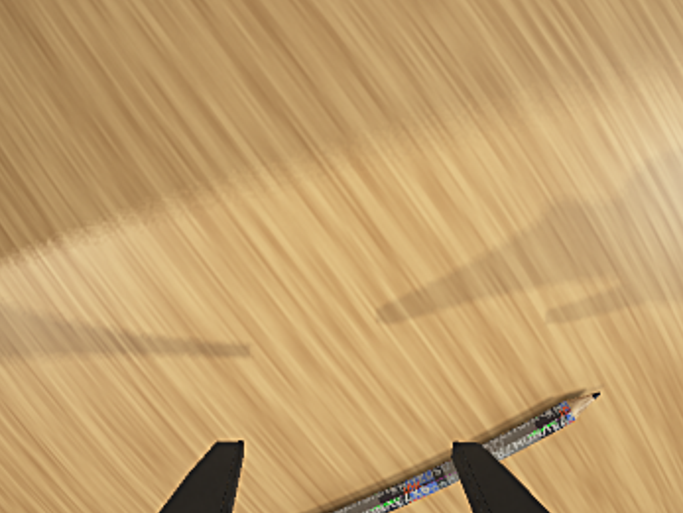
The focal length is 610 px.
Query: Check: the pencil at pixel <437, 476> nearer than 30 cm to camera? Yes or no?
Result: yes
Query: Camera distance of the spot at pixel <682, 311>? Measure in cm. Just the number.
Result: 19.2
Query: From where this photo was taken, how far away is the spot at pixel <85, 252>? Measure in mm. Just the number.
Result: 182
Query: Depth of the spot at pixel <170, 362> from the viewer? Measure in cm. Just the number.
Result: 19.1
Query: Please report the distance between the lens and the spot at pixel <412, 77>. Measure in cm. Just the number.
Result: 17.3
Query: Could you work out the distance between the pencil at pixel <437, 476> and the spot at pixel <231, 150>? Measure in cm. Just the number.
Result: 12.5
